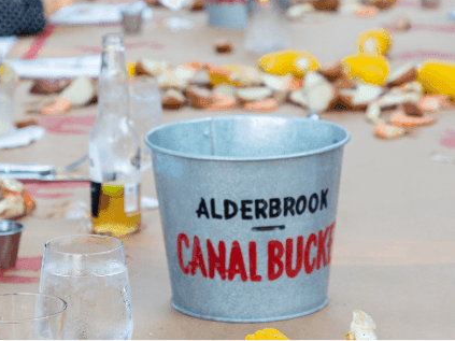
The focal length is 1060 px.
Prompt: Give me the depth of the yellow corn cob seen at <288, 62>. [m]
Response: 1.86m

Prompt: Give me the range from the camera to the galvanized metal bucket seen at <249, 214>. [m]
Response: 1.00m

Prompt: Report the depth value at the clear glass bottle seen at <115, 148>. [m]
Response: 1.26m

Prompt: distance camera the spot at pixel <304, 133>
[m]
Response: 1.08m

Prompt: which one closer to camera, the spot at pixel <117, 197> or the spot at pixel <415, 122>?
Response: The spot at pixel <117, 197>

